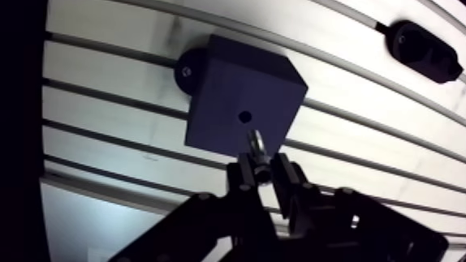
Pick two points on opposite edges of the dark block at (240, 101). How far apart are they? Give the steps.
Actual span ≈ 7.5 cm
Edges: (199, 89), (294, 117)
Apparent span = √((294 − 199)² + (117 − 89)²) = 99 px
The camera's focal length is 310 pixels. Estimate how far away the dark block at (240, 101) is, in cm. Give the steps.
Distance = focal length × actual span / apparent span = 310 × 7.5 / 99 = 23.5 cm
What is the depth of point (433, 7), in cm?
24.2
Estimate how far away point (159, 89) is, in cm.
29.4
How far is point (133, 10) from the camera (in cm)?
25.2
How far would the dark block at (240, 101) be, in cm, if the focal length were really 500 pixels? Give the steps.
Distance = focal length × actual span / apparent span = 500 × 7.5 / 99 = 37.9 cm
